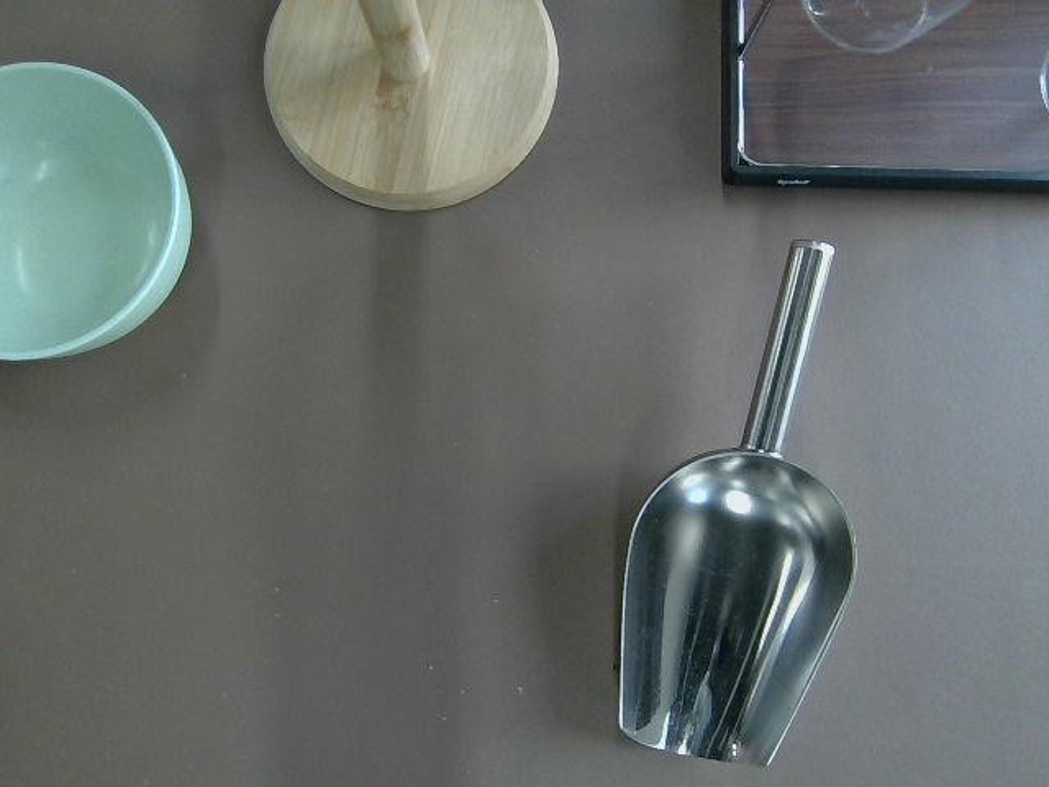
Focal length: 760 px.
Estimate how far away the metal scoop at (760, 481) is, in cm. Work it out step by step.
Real span ≈ 23.5 cm
Opposite edges: (692, 755), (820, 243)
Span in the image = sqrt((820 - 692)^2 + (755 - 243)^2) = 528 px
Distance = focal length * real span / span in the image = 760 * 23.5 / 528 = 33.8 cm
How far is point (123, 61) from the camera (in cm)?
39.6
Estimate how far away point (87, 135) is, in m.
0.359
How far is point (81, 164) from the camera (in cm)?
37.2
